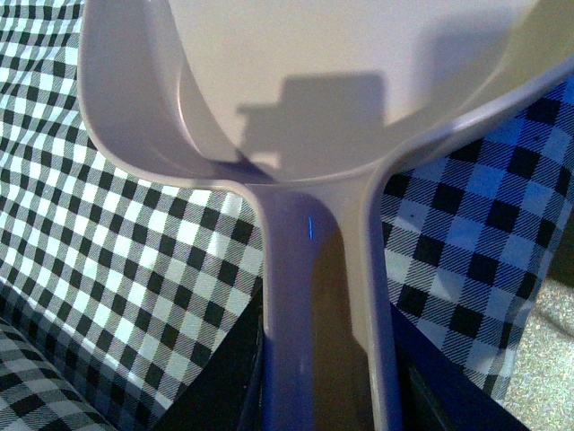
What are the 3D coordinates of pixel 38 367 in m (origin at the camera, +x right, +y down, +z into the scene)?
(-0.128, 0.076, 0.182)

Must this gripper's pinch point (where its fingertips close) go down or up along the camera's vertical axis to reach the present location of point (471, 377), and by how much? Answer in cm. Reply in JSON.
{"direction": "down", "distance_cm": 3.8}

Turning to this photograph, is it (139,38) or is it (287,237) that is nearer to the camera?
(287,237)

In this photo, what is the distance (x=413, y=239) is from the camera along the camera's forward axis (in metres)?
0.143

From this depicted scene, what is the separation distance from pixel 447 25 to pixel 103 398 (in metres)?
0.246

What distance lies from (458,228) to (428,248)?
14 mm

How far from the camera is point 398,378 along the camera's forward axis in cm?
7.4

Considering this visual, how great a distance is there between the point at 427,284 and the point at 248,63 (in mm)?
134

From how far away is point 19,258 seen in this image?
0.798ft

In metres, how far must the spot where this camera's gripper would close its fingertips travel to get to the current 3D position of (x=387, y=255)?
0.054

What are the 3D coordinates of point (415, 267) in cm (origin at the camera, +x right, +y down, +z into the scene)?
(5.1, 1.8, 14.0)

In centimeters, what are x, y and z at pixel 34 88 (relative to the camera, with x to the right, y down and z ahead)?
(-18.6, -9.7, 26.1)

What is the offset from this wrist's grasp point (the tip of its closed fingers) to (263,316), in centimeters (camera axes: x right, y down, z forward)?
(-1.4, 0.1, -1.9)

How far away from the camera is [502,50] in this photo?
13.5 centimetres

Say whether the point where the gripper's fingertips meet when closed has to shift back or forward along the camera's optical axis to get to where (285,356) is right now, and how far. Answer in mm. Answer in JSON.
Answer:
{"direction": "back", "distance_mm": 22}

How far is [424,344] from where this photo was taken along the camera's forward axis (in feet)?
0.247

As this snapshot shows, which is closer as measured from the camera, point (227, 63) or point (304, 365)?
point (304, 365)

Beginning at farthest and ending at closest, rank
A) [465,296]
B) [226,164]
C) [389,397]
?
[226,164]
[465,296]
[389,397]

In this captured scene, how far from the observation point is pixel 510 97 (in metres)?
0.076

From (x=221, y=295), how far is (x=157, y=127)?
9.1 cm

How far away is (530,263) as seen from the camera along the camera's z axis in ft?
0.443

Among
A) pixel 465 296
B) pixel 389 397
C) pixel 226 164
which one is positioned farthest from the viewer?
pixel 226 164

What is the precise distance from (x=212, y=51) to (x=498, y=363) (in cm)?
19.7

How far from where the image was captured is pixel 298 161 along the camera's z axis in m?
0.162

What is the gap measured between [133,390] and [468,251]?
175 millimetres

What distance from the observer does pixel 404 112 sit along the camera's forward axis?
0.480 ft

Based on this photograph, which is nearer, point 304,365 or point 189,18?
point 304,365
